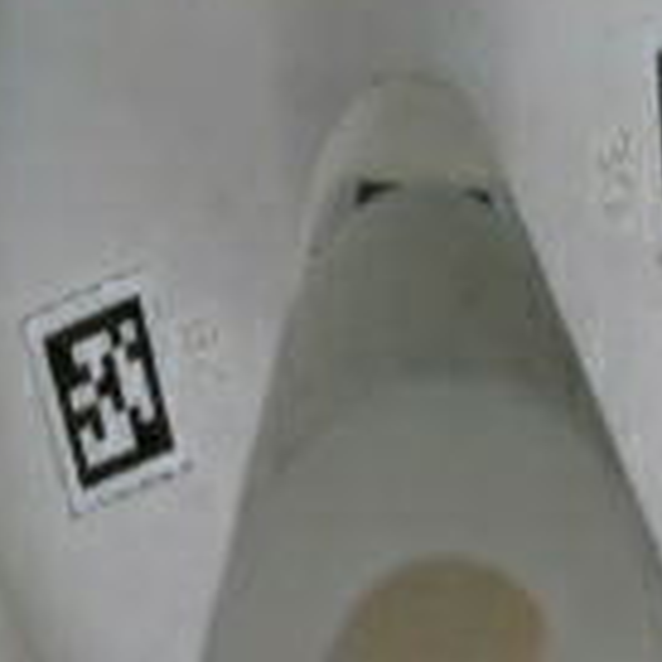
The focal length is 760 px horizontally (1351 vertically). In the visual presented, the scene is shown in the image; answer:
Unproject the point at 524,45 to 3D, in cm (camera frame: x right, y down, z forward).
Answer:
(3.7, -3.1, 14.4)

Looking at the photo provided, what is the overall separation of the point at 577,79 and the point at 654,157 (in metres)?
0.018

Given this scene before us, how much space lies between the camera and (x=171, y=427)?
0.161 meters

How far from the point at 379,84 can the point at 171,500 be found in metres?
0.065

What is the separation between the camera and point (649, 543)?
60mm

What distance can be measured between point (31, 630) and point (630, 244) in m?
0.133

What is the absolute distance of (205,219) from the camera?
0.153 m

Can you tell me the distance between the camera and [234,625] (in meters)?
0.062

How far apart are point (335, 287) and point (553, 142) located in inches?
3.17

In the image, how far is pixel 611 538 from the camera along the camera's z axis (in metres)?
0.060

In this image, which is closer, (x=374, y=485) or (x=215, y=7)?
(x=374, y=485)

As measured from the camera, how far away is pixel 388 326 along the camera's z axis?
0.067 metres

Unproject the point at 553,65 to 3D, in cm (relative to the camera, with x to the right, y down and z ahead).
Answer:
(4.3, -2.9, 14.4)

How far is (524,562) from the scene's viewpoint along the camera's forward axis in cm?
6.0

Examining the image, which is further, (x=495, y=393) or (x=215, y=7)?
(x=215, y=7)

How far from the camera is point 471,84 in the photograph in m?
0.146

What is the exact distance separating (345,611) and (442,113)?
89 mm

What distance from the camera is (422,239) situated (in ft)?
0.269

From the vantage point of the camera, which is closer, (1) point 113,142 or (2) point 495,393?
(2) point 495,393

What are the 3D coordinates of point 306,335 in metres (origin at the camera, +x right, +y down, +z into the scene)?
(-0.002, 0.000, 0.079)

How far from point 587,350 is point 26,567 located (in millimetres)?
119
